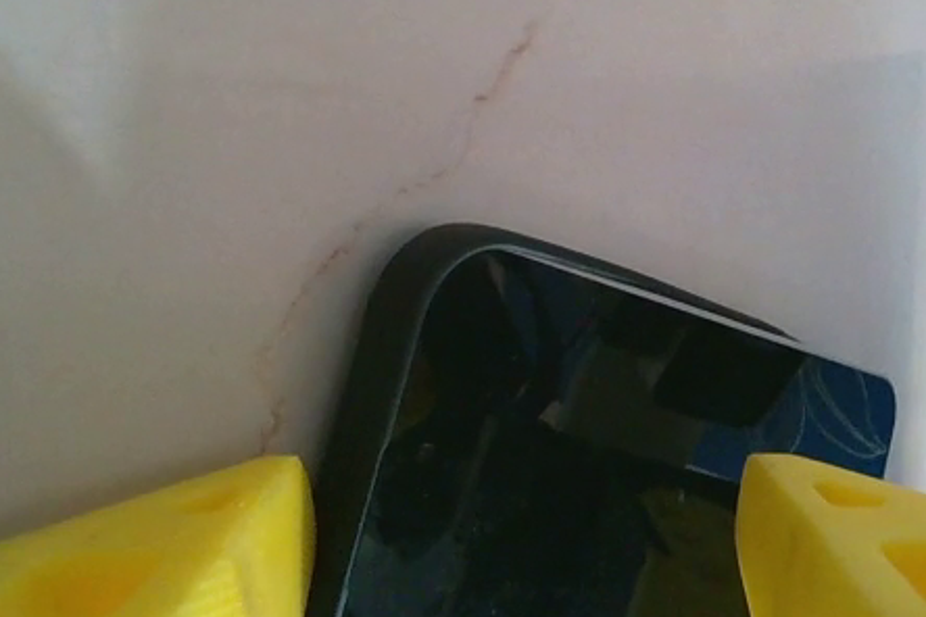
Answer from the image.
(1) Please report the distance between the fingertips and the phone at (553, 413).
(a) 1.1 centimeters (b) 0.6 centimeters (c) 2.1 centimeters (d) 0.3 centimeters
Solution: c
